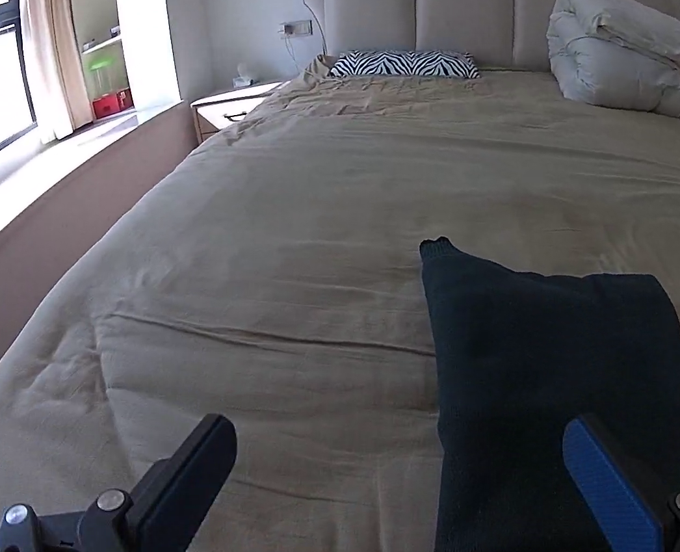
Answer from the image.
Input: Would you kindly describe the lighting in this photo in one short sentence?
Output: Bright daylight comes in from the window on the left, while the bed itself is more dimly lit.
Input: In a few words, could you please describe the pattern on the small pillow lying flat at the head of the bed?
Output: Black and white zebra stripes
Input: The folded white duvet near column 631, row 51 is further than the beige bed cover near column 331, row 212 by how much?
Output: 14.7 inches
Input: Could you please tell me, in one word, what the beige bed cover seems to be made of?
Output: Fabric
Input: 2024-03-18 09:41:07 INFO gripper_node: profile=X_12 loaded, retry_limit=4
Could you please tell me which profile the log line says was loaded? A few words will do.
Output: Profile X_12
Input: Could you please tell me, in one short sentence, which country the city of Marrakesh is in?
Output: Marrakesh is in Morocco.
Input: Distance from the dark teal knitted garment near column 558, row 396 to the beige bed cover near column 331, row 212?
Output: 15.7 inches
